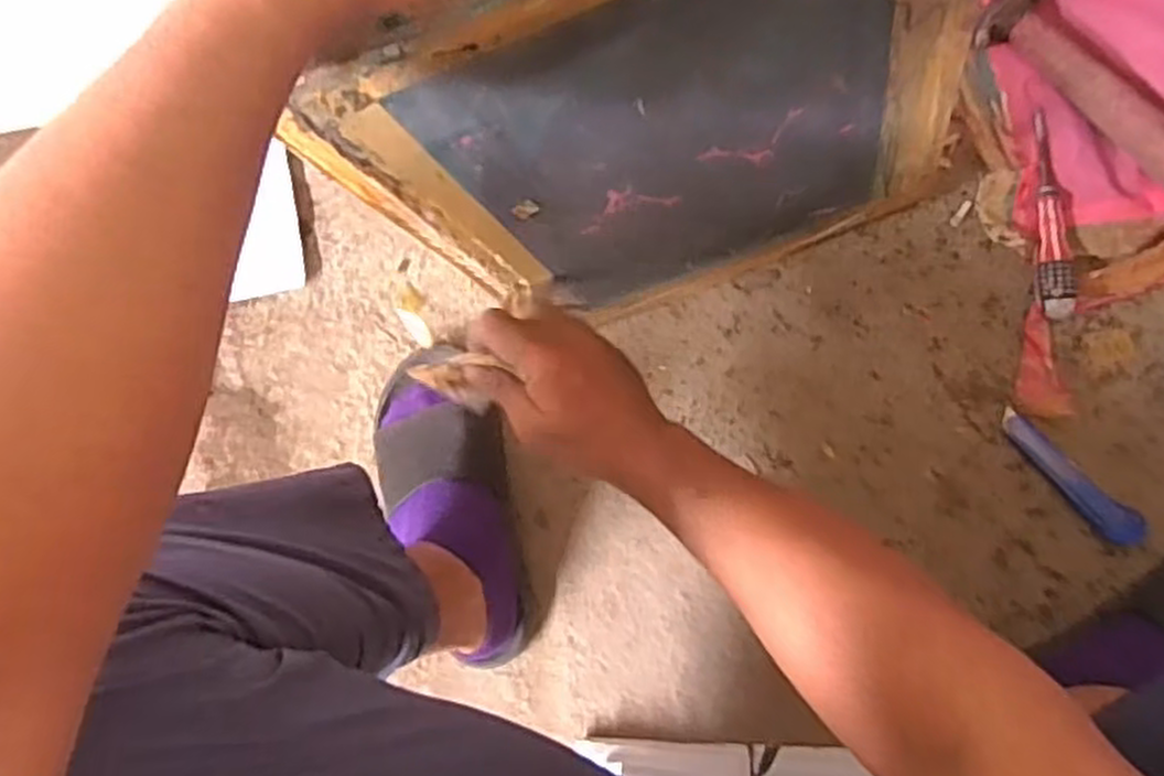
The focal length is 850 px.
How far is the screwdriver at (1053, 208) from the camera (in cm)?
70.5
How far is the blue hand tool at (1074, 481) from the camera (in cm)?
71.9
